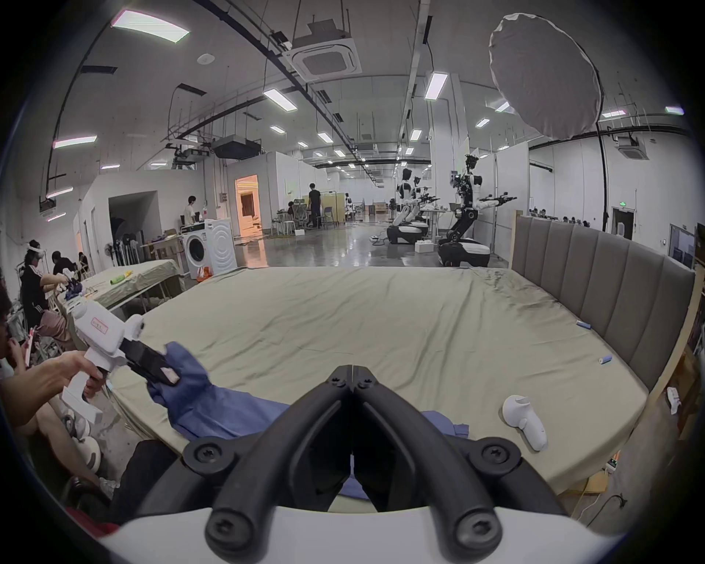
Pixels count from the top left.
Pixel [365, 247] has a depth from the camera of 159.1 in.
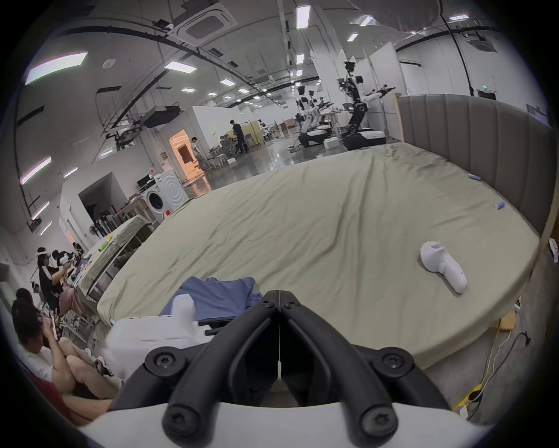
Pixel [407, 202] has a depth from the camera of 16.1 in.
